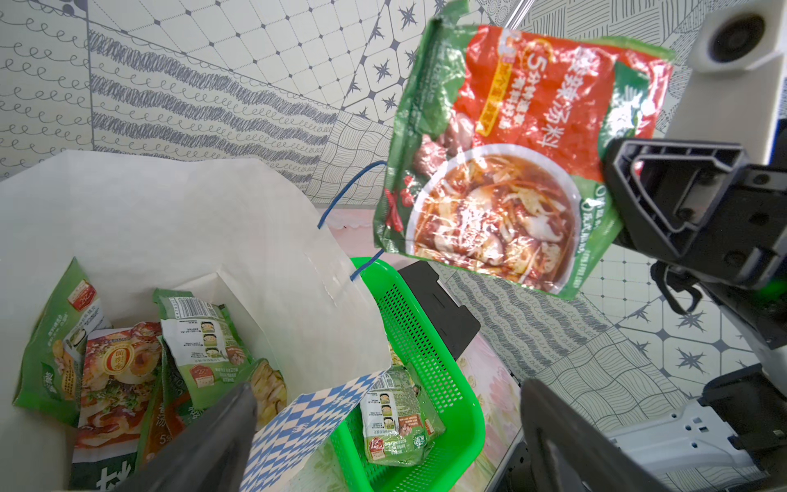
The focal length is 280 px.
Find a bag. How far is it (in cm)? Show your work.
Location: (515, 106)
Endpoints: (396, 116), (601, 169)
Size in the image = sqrt((601 - 396)**2 + (169 - 116)**2) = 212 px
Real size ~ 11.0 cm
Depth = focal length * real size / size in the image = 280 * 11.0 / 212 = 14.5 cm
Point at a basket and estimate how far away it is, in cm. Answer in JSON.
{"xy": [413, 337], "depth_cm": 57.8}
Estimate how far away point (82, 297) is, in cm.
27.9
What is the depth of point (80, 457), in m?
0.243
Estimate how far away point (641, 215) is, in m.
0.151
